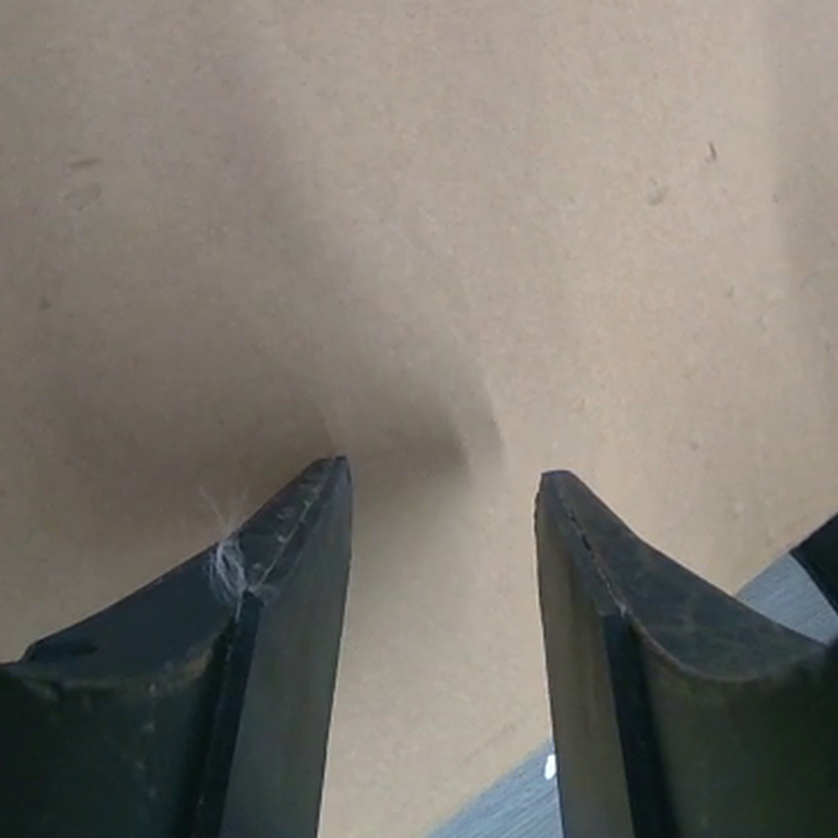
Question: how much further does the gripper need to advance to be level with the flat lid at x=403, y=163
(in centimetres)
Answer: 4.5 cm

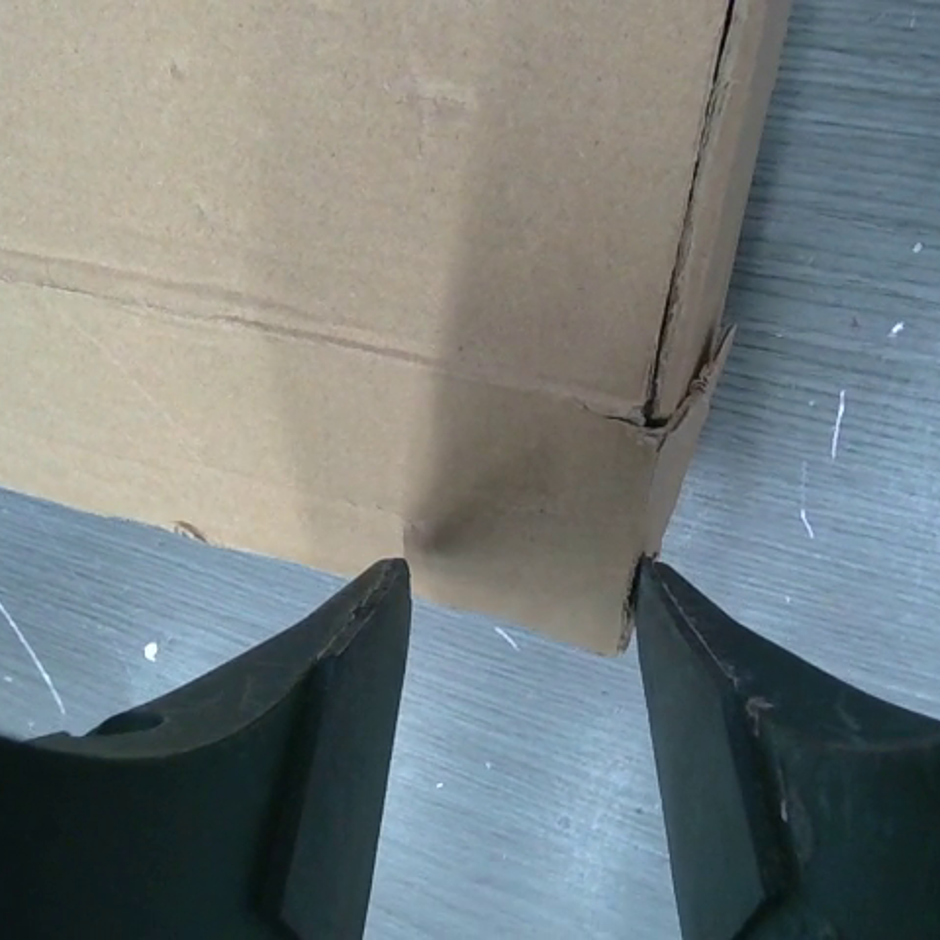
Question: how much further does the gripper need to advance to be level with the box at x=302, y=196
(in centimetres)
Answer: 4.0 cm

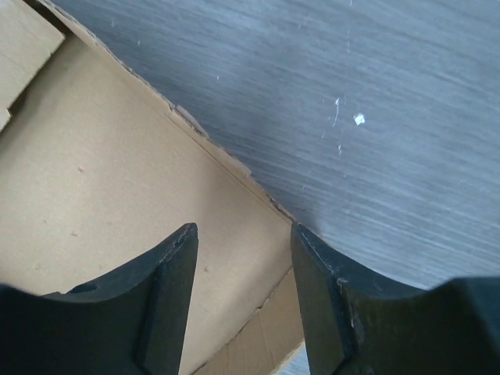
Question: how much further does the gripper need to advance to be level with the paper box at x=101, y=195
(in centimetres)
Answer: 5.3 cm

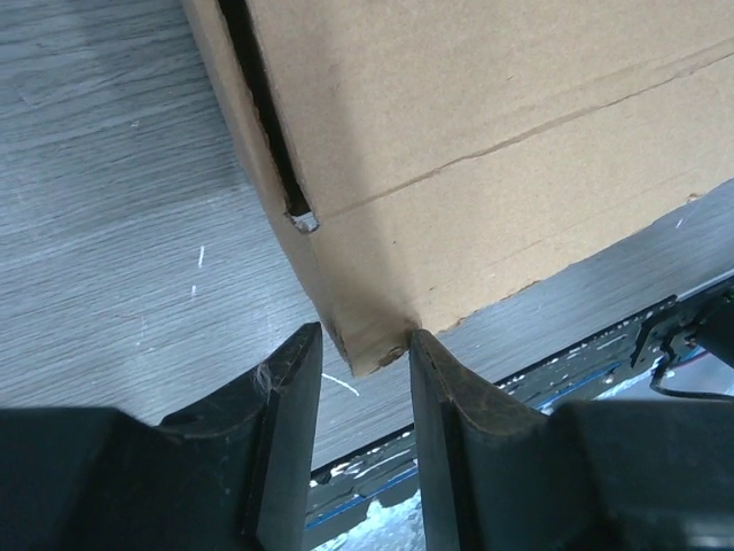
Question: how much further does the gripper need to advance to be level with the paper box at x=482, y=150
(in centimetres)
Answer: 2.1 cm

